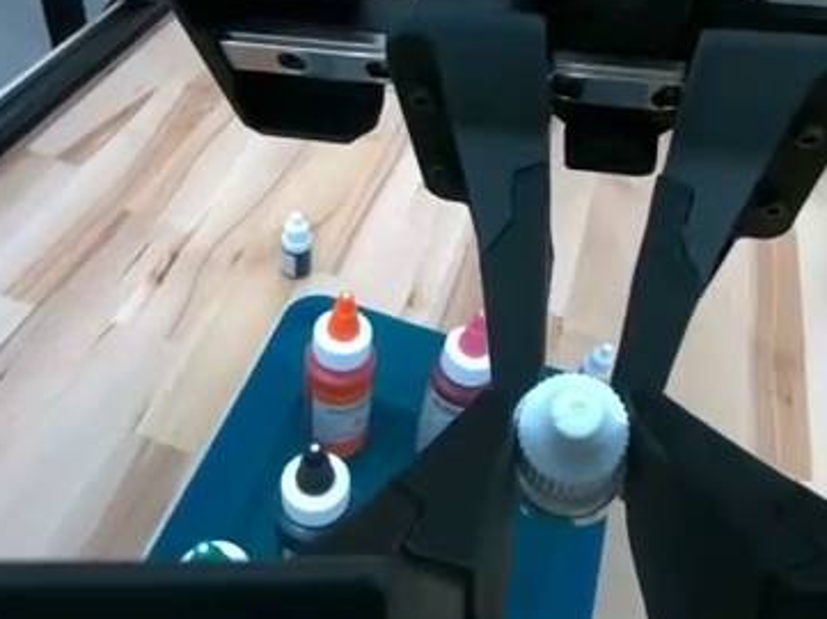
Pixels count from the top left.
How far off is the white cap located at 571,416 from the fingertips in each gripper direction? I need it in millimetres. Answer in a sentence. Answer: The move is 2 millimetres left, 10 millimetres up and 16 millimetres back.
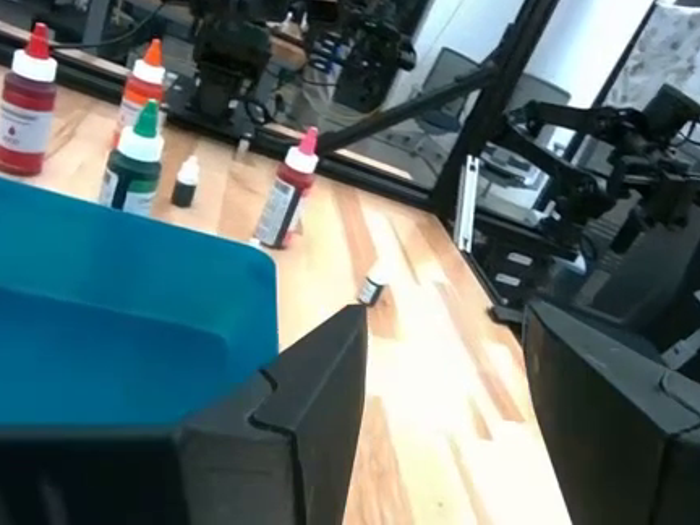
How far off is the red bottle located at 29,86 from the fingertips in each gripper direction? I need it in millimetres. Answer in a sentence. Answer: The move is 298 millimetres left, 28 millimetres up and 319 millimetres forward.
